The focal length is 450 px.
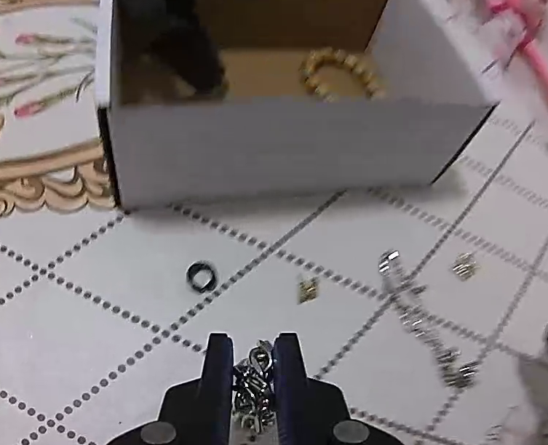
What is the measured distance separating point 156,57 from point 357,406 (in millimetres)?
190

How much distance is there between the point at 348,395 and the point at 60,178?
0.172 meters

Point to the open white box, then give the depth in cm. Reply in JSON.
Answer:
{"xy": [282, 143], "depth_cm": 18.6}

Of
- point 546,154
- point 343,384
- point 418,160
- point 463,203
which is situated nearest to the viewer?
point 343,384

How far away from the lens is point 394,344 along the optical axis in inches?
7.84

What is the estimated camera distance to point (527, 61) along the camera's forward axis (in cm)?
73.4

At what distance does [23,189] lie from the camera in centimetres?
19.8

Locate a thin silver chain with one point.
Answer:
(424, 325)

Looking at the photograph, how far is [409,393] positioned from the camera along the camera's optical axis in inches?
7.44

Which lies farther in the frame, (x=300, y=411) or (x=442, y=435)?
(x=442, y=435)

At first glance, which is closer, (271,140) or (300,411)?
(300,411)

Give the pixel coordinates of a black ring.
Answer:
(202, 275)

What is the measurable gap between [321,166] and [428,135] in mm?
54

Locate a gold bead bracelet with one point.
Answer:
[340, 78]

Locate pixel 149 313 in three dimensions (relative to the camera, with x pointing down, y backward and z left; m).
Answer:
(0.039, -0.183, 0.053)

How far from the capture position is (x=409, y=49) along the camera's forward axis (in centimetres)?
25.1

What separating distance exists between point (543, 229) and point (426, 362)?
0.135 meters

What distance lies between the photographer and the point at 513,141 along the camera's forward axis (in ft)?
0.953

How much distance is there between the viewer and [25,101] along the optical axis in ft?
0.734

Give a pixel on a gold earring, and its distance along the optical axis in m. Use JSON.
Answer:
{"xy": [308, 290], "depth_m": 0.204}

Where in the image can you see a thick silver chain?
(255, 394)

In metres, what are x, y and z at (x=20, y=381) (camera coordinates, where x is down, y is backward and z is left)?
(0.066, -0.156, 0.105)

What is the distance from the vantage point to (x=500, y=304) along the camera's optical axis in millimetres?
222
